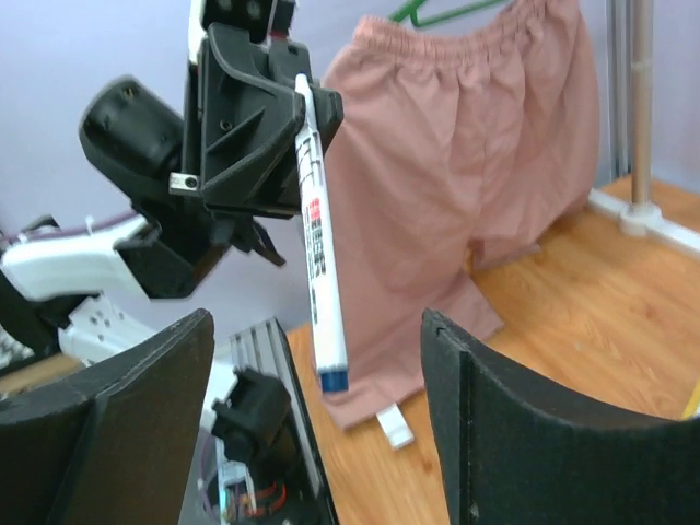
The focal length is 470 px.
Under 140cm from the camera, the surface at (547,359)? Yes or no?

Yes

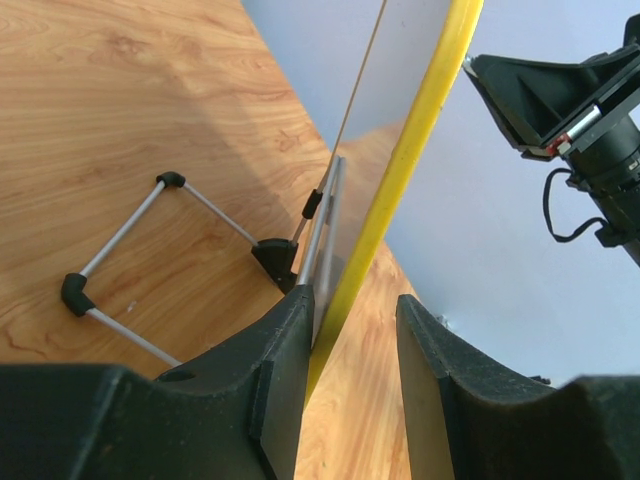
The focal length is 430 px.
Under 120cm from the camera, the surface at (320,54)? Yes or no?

Yes

